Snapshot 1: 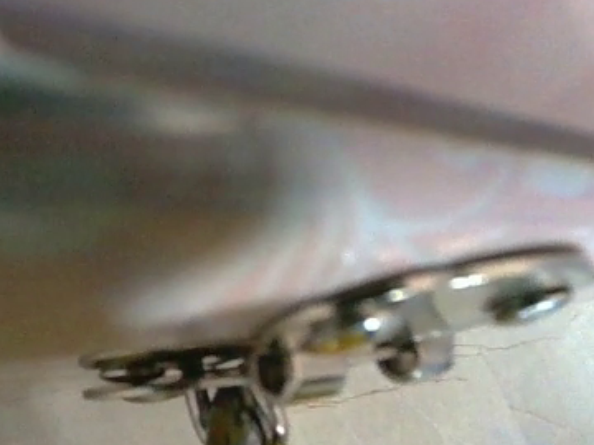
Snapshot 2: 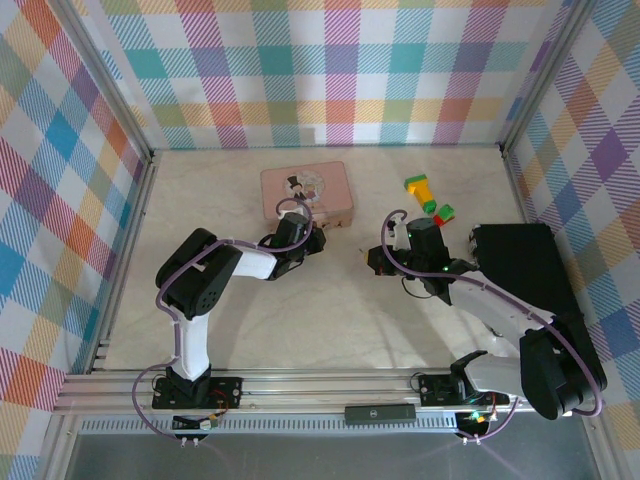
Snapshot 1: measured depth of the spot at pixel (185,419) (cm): 10.7
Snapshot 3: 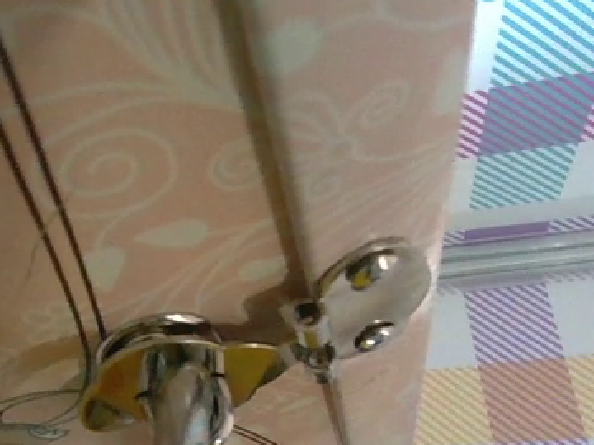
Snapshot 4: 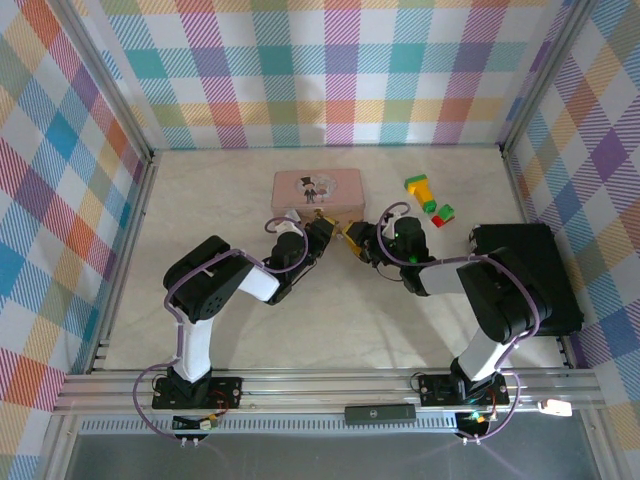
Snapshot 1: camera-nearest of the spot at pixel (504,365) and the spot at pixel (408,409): spot at pixel (408,409)
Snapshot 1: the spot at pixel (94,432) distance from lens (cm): 9.5
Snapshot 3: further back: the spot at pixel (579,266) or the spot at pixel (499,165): spot at pixel (579,266)
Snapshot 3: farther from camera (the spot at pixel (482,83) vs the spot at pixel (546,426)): spot at pixel (546,426)
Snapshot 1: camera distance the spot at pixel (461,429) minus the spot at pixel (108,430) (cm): 6.0
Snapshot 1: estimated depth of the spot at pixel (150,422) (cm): 10.2
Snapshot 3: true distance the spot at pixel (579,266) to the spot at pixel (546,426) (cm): 18.8
